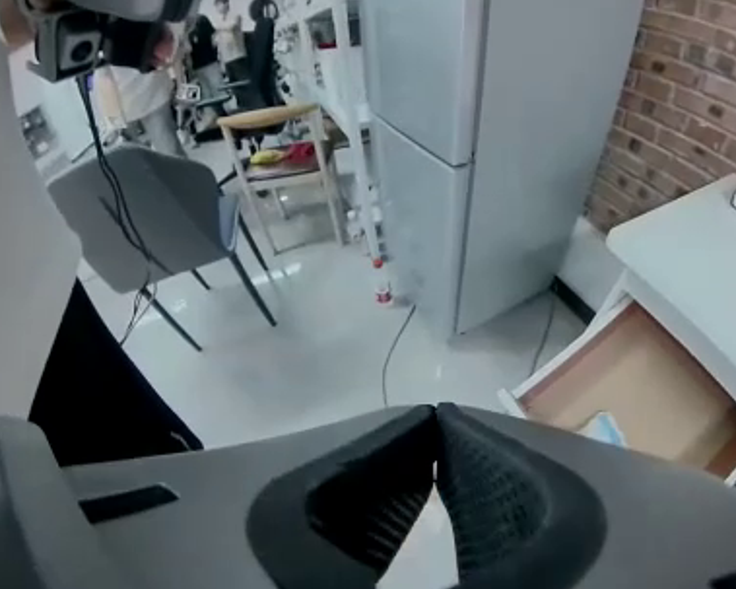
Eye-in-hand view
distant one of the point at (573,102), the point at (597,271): The point at (597,271)
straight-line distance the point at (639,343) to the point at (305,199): 74.7in
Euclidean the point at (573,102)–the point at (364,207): 35.8in
